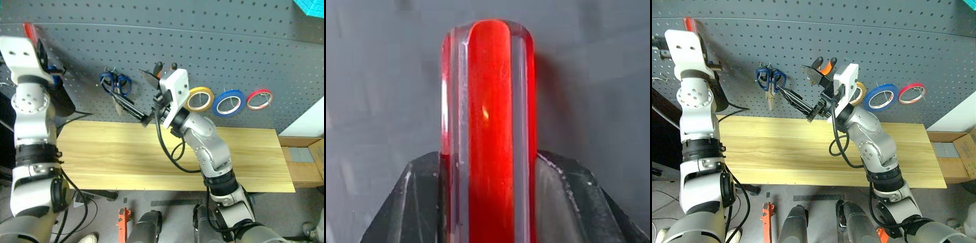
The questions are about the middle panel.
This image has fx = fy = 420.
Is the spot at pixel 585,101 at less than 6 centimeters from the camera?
Nope.

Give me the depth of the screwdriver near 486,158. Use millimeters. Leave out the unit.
92

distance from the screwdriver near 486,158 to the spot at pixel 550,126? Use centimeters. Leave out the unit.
3.0

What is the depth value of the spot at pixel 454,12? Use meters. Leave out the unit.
0.117

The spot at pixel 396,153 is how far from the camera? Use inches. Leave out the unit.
5.2

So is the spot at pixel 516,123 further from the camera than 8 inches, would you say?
Nope.

